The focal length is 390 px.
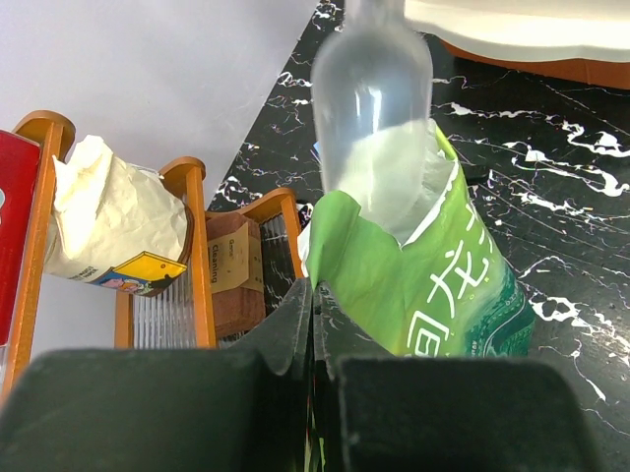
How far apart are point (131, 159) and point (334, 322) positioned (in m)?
0.531

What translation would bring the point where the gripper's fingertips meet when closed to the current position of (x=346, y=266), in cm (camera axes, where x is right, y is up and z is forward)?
(1.4, 0.8, 1.0)

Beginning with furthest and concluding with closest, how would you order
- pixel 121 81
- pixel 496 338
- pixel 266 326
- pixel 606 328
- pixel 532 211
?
1. pixel 121 81
2. pixel 532 211
3. pixel 606 328
4. pixel 496 338
5. pixel 266 326

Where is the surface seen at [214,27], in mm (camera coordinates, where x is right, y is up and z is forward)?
(-151, 313, 560)

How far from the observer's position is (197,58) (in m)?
0.558

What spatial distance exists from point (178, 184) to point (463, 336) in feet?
1.190

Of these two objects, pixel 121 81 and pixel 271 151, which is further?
pixel 271 151

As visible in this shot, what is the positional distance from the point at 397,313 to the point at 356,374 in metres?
0.160

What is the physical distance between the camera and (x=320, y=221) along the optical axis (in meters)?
0.150

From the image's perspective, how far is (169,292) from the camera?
0.416 m

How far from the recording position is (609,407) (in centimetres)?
30.9

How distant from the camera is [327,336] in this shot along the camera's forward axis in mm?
89

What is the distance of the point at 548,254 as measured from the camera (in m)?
0.366

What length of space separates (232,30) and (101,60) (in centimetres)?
20.4

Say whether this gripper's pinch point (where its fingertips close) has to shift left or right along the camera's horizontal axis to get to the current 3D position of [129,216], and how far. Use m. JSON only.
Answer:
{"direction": "left", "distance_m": 0.165}

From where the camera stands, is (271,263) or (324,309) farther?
(271,263)

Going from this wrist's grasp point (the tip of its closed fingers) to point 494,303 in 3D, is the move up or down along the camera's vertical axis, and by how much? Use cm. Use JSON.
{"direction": "down", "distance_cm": 2.4}

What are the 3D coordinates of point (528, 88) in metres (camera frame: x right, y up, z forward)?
(0.238, 0.171, 0.427)

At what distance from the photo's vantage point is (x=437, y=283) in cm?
21.3

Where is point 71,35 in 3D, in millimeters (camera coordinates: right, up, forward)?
(-283, 236, 438)

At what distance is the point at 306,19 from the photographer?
2.222ft

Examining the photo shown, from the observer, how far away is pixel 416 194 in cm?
20.7

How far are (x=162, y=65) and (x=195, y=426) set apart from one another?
1.949ft

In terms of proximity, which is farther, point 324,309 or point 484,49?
point 484,49

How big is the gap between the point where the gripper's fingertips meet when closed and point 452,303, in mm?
112

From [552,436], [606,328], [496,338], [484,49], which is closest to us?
[552,436]

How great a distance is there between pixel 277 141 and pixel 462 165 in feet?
1.001
